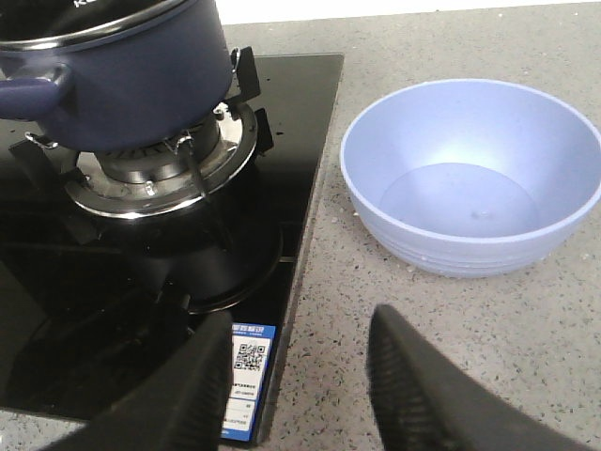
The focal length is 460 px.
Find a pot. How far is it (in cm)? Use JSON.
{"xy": [111, 75], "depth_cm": 28.9}
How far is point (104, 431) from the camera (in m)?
0.065
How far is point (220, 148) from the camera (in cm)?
40.9
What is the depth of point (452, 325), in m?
0.276
